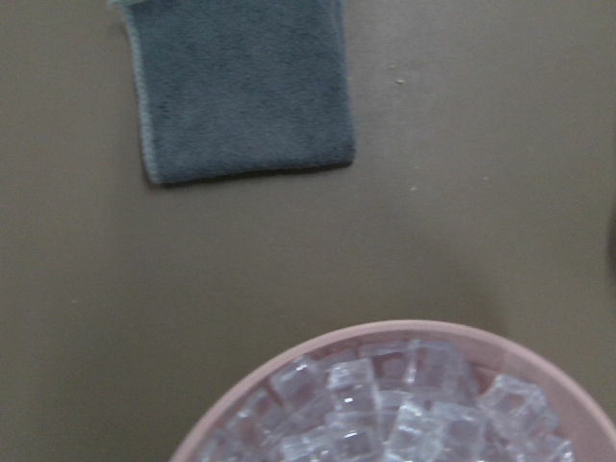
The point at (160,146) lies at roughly 255 millimeters from the camera.
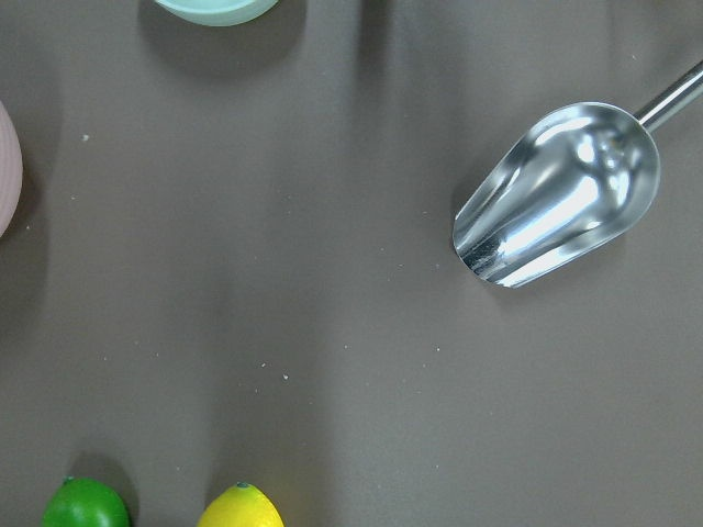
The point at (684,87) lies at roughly 344 millimeters from the camera.
